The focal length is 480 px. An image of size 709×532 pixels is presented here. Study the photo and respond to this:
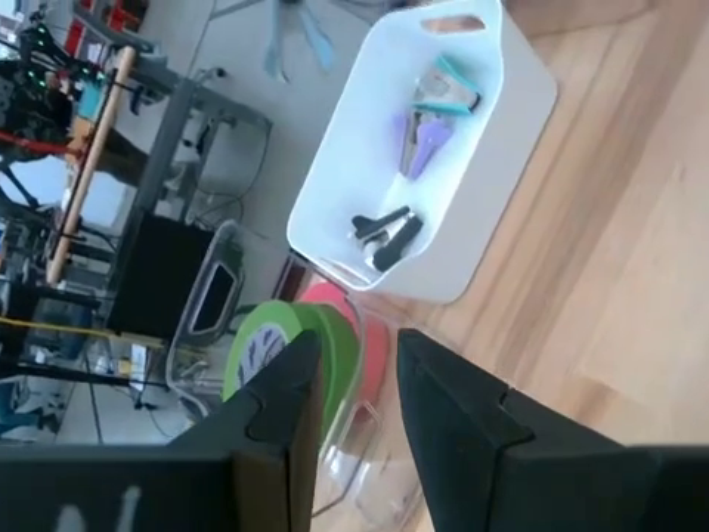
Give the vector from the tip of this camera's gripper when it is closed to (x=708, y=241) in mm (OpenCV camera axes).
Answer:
(170, -32, 135)

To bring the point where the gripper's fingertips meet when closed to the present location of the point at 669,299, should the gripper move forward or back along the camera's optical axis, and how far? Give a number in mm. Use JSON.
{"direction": "forward", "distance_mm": 140}

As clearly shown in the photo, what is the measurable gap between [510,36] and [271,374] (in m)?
0.278

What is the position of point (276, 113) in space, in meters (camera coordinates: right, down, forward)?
(-0.445, -0.869, 2.697)

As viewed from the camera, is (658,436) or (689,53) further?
(689,53)

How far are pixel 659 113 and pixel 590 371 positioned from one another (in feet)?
0.493

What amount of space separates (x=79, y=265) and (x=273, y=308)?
287.0 cm

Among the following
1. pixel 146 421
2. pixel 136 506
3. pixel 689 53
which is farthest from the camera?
pixel 146 421

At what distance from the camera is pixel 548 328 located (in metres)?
0.291

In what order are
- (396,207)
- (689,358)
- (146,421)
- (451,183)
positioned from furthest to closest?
1. (146,421)
2. (396,207)
3. (451,183)
4. (689,358)

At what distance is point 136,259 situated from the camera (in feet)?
7.544

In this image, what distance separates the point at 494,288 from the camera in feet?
1.072

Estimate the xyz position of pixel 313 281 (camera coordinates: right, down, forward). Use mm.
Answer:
(-43, 16, 489)

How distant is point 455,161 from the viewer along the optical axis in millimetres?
385

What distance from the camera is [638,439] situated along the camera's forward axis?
0.241m

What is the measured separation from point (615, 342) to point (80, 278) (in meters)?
3.106

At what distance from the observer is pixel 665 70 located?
285 mm

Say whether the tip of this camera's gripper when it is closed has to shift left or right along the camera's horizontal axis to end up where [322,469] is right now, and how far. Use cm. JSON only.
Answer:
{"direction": "left", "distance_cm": 2.9}

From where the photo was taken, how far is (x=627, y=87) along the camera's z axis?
29.9 cm

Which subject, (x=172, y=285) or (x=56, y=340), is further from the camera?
(x=56, y=340)

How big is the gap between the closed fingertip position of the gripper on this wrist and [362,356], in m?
0.259

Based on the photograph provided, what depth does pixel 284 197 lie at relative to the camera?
2.346 metres

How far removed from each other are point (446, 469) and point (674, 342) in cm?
21.7

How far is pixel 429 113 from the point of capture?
395 millimetres

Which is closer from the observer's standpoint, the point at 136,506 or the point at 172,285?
the point at 136,506

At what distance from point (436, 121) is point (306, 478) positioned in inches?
13.82

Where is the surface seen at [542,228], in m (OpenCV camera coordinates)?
(0.119, -0.024, 0.313)
